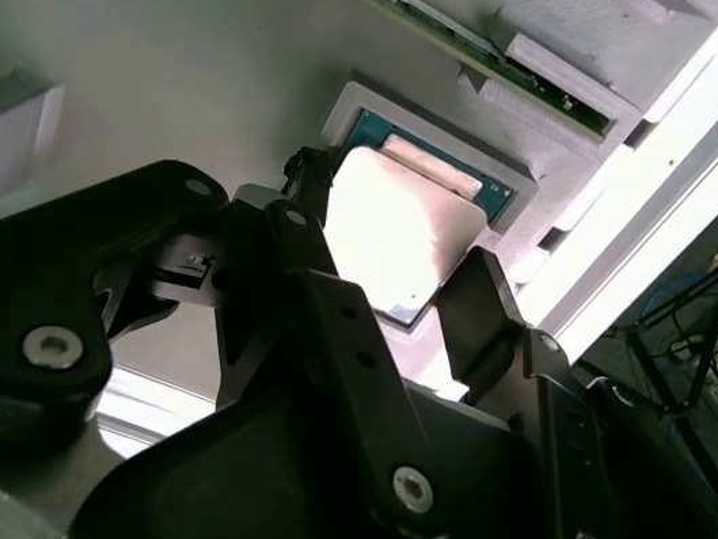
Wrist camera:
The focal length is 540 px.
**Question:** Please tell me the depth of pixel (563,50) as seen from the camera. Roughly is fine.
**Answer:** 0.14 m

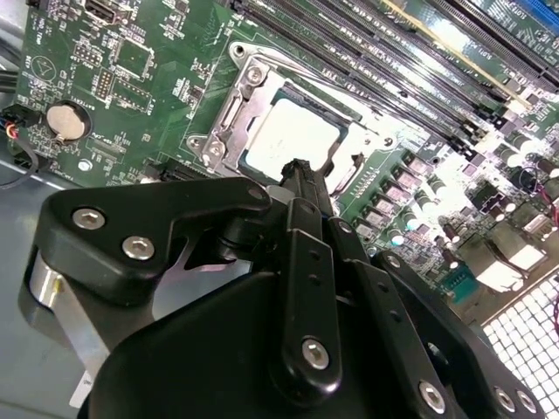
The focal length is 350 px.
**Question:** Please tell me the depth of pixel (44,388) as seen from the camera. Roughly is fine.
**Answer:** 0.13 m

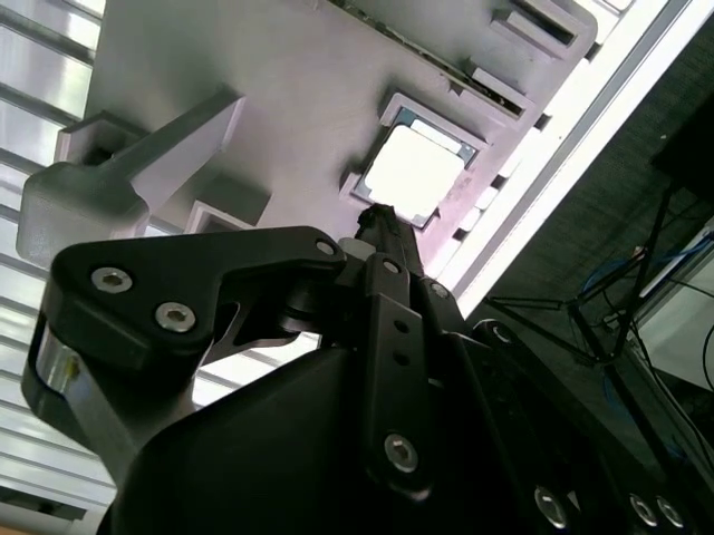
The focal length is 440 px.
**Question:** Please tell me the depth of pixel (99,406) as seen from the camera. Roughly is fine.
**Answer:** 0.07 m

